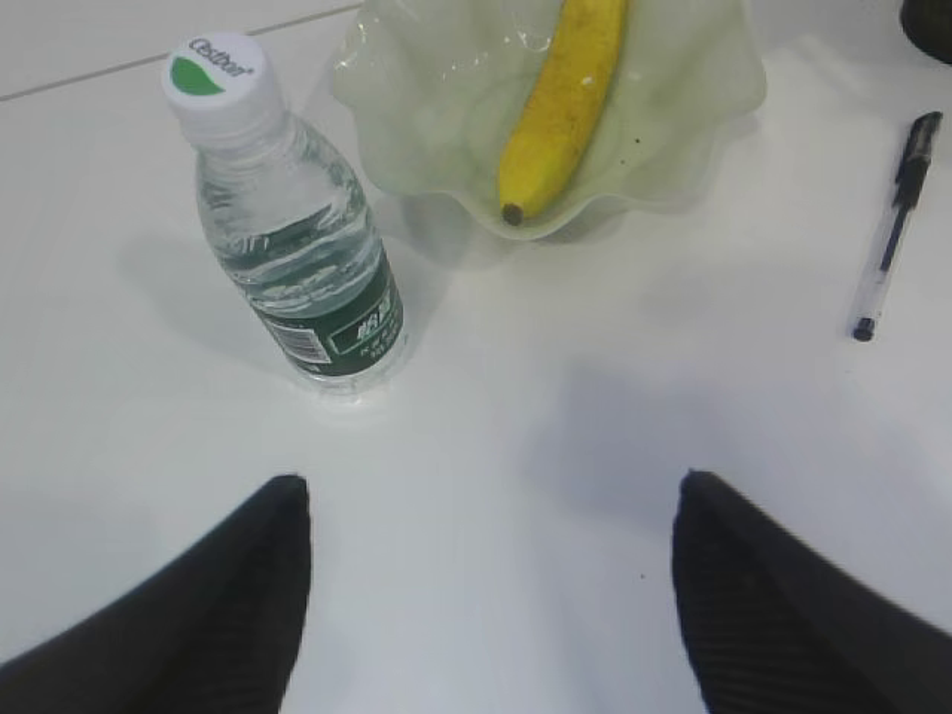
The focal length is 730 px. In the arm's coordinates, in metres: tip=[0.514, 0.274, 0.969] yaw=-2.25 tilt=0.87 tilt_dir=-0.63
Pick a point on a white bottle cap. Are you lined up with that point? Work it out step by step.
White bottle cap: at (219, 82)
Where the gripper would land if it went straight down: (511, 649)
Offset right in the image ~ -0.075 m
Offset up in the image ~ 0.128 m
Image right, in the arm's axes = (cos(yaw), sin(yaw)) = (cos(-2.25), sin(-2.25)) = (-0.628, -0.778)
Image up, in the arm's axes = (-sin(yaw), cos(yaw)) = (0.778, -0.628)
Move = offset right * image right + offset up * image up = -0.075 * (-0.628, -0.778) + 0.128 * (0.778, -0.628) = (0.147, -0.022) m
Goal = tip + move = (0.514, 0.274) + (0.147, -0.022) = (0.661, 0.252) m
Distance to move = sqrt(0.147**2 + (-0.022)**2) = 0.149 m
Lined up (within 0.02 m)? 0.149 >= 0.02, so no
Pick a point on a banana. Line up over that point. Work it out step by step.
Banana: at (551, 140)
Where the gripper would land if it went straight down: (511, 649)
Offset right in the image ~ 0.024 m
Offset up in the image ~ 0.231 m
Image right, in the arm's axes = (cos(yaw), sin(yaw)) = (cos(-2.25), sin(-2.25)) = (-0.628, -0.778)
Image up, in the arm's axes = (-sin(yaw), cos(yaw)) = (0.778, -0.628)
Move = offset right * image right + offset up * image up = 0.024 * (-0.628, -0.778) + 0.231 * (0.778, -0.628) = (0.165, -0.164) m
Goal = tip + move = (0.514, 0.274) + (0.165, -0.164) = (0.679, 0.110) m
Distance to move = sqrt(0.165**2 + (-0.164)**2) = 0.233 m
Lined up to begin with (within 0.02 m)? 0.233 >= 0.02, so no
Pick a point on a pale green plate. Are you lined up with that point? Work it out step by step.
Pale green plate: at (435, 75)
Where the gripper would land if it went straight down: (511, 649)
Offset right in the image ~ -0.039 m
Offset up in the image ~ 0.308 m
Image right, in the arm's axes = (cos(yaw), sin(yaw)) = (cos(-2.25), sin(-2.25)) = (-0.628, -0.778)
Image up, in the arm's axes = (-sin(yaw), cos(yaw)) = (0.778, -0.628)
Move = offset right * image right + offset up * image up = -0.039 * (-0.628, -0.778) + 0.308 * (0.778, -0.628) = (0.264, -0.163) m
Goal = tip + move = (0.514, 0.274) + (0.264, -0.163) = (0.778, 0.111) m
Distance to move = sqrt(0.264**2 + (-0.163)**2) = 0.310 m
Lined up (within 0.02 m)? 0.310 >= 0.02, so no
